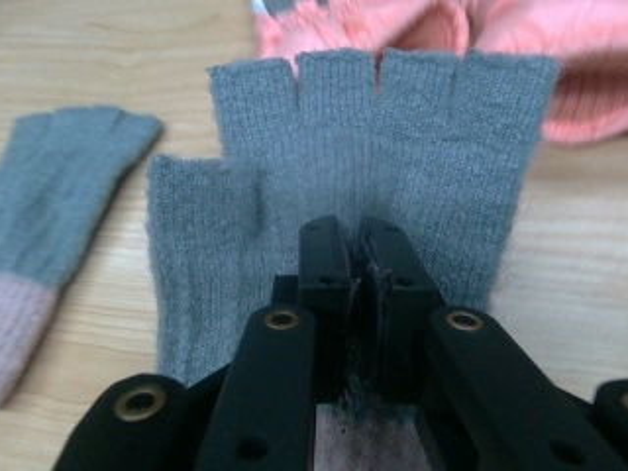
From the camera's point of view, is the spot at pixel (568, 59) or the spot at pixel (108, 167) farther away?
The spot at pixel (108, 167) is deeper.
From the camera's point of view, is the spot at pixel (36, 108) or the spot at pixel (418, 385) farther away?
The spot at pixel (36, 108) is deeper.
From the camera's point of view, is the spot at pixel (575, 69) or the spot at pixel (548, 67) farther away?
The spot at pixel (575, 69) is deeper.
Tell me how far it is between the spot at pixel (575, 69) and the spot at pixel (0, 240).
I get 0.251 m.
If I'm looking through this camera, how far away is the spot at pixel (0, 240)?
Close to 0.191 m.
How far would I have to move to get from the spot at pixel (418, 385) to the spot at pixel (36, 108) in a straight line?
~0.279 m
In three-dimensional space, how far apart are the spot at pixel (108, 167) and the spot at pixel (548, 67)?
The distance is about 0.185 m.
